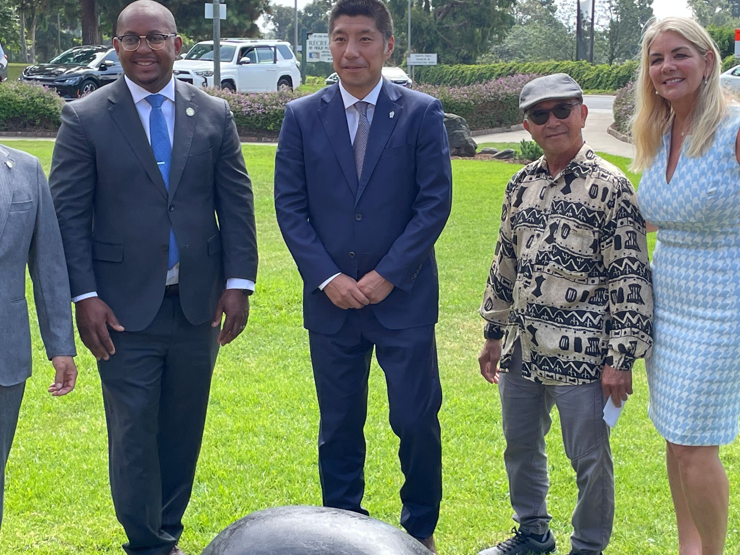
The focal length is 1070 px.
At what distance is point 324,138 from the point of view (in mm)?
4466

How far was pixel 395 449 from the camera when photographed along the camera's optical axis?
624 cm

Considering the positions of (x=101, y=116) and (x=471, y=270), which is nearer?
(x=101, y=116)

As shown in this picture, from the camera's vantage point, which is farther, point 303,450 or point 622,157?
point 622,157

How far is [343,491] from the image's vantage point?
15.2ft

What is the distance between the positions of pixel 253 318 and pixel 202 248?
17.3 feet

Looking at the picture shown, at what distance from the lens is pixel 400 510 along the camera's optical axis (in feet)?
17.3

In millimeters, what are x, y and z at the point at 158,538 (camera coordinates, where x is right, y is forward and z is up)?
(-879, 4512, -1091)

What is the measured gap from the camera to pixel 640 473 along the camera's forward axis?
5.82m

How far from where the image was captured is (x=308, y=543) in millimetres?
3089

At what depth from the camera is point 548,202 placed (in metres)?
4.21

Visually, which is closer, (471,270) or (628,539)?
(628,539)

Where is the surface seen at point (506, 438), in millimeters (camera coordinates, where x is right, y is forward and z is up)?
(586, 4569, -690)

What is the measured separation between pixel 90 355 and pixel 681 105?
237 inches

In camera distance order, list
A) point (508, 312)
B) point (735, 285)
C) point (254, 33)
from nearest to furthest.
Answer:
1. point (735, 285)
2. point (508, 312)
3. point (254, 33)

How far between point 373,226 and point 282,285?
646 cm

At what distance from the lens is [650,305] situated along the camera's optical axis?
13.3 feet

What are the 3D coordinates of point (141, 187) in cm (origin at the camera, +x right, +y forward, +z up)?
(-91, 436, 36)

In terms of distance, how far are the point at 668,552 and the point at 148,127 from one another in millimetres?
2922

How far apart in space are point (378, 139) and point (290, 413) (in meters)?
2.97

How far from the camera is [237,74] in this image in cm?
2878

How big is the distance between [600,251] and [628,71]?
4283cm

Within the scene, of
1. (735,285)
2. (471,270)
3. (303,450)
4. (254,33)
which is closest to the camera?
(735,285)
